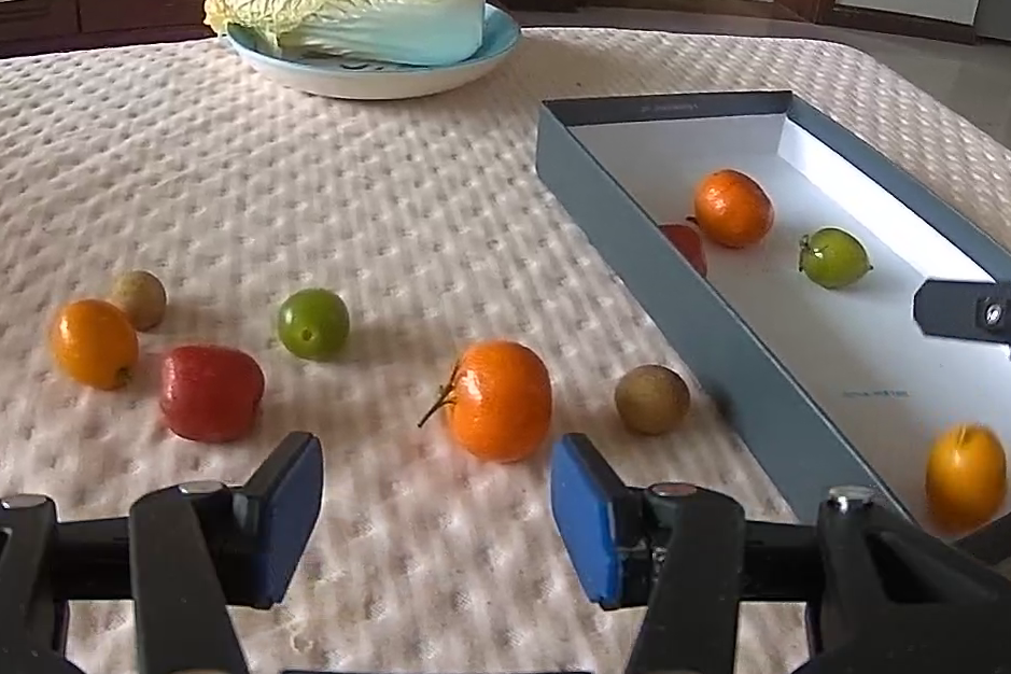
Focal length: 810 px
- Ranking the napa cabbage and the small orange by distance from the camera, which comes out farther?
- the napa cabbage
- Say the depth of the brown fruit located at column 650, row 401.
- about 266 mm
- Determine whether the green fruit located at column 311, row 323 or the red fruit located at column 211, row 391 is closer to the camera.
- the red fruit
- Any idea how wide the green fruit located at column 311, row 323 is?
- about 28 mm
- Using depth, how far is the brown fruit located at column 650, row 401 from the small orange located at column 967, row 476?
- about 115 mm
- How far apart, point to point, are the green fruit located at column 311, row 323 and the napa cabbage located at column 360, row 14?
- about 282 mm
